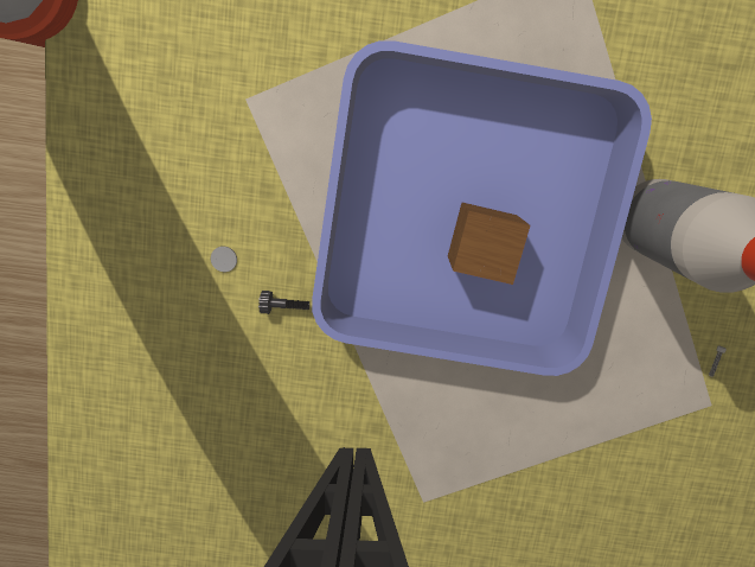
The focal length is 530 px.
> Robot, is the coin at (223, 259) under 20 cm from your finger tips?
no
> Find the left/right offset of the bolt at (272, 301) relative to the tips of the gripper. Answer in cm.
left 10 cm
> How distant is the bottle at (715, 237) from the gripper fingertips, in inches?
about 11 in
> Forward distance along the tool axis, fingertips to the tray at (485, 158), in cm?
about 31 cm
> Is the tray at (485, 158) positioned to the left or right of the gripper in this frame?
right
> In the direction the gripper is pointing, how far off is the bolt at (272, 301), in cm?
about 30 cm
